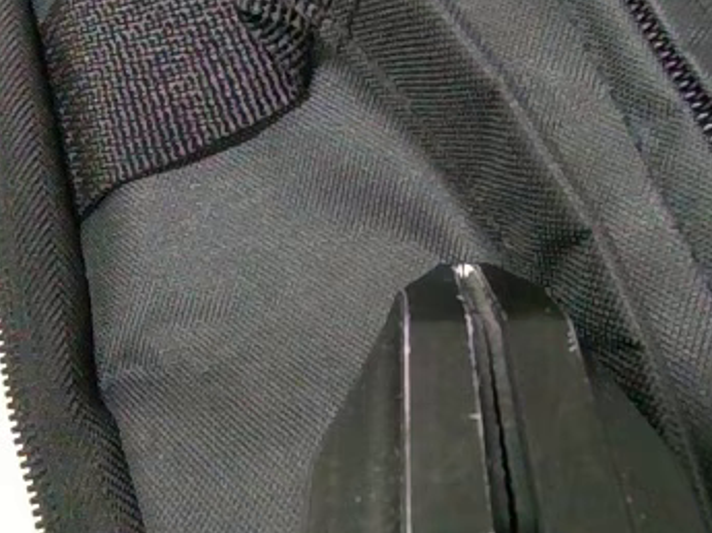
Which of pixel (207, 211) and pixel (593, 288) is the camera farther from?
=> pixel (207, 211)
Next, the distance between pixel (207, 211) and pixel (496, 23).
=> 1.8 inches
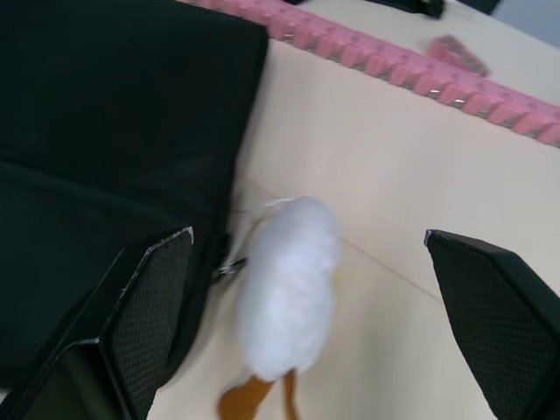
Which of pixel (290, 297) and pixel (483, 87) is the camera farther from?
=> pixel (483, 87)
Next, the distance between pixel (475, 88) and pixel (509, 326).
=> 12.3 inches
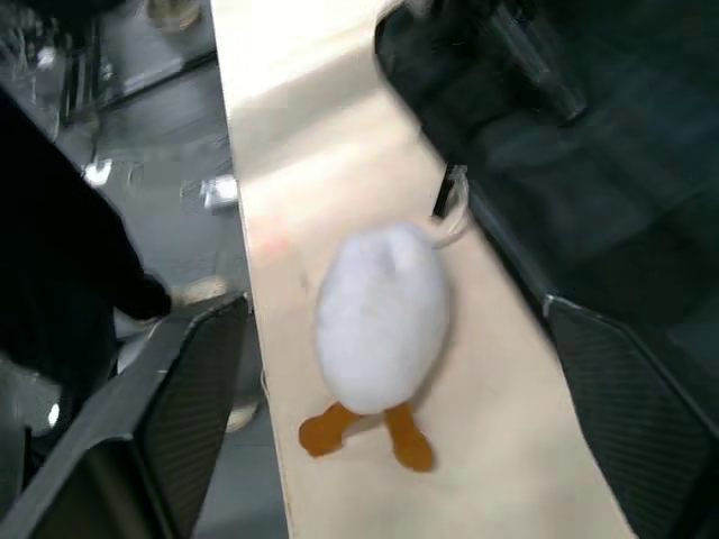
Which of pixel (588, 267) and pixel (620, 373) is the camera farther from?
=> pixel (588, 267)
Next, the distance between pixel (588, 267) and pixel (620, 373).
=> 4.7 inches
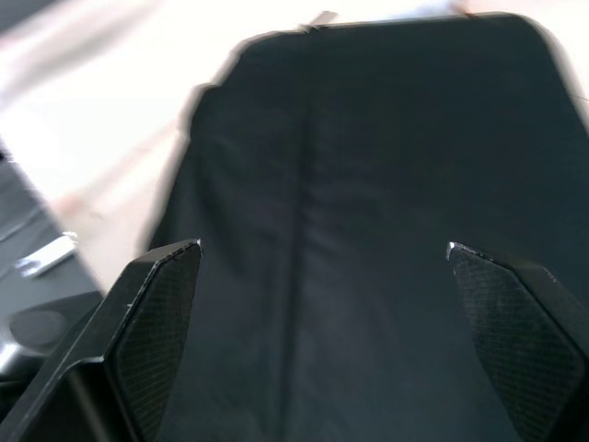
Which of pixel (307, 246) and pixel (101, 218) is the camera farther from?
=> pixel (101, 218)
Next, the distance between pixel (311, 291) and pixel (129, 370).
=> 6.8 inches
